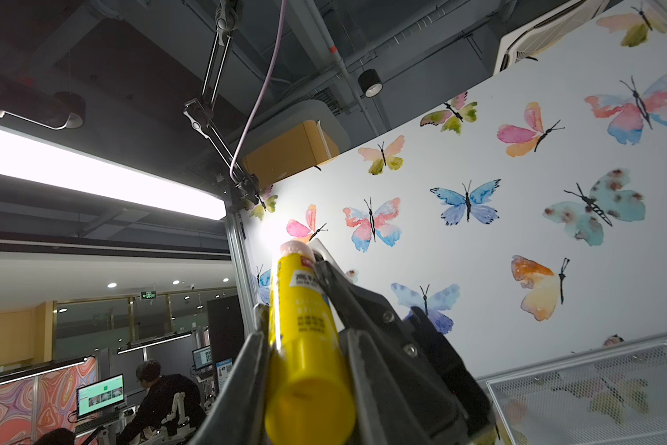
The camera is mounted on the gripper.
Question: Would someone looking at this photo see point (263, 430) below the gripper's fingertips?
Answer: yep

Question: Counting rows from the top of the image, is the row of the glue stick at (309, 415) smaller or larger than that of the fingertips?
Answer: larger

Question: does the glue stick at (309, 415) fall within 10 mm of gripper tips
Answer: nope

